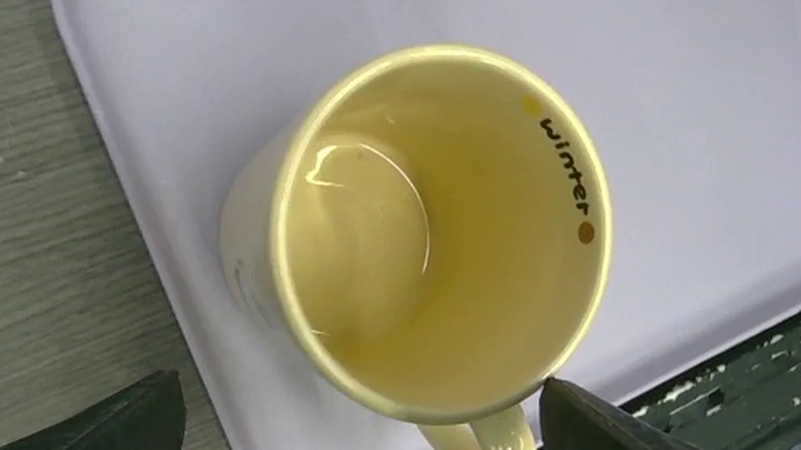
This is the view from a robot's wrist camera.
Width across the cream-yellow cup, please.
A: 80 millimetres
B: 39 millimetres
A
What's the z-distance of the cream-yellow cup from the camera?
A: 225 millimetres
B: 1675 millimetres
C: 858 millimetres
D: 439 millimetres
A
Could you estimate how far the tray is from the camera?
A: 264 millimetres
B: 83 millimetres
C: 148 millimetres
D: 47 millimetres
A
